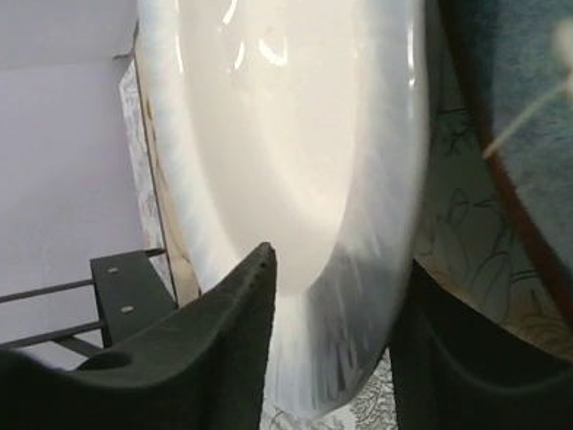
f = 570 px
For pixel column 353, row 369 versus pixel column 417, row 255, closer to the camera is pixel column 353, row 369.
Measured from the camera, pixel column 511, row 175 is 8.7 centimetres away.
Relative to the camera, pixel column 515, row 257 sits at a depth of 12.6 centimetres.
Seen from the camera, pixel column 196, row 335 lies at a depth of 8.9 centimetres.
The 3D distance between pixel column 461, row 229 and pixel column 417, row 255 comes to 2.4 centimetres.
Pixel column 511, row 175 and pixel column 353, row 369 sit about 6.3 centimetres from each other.
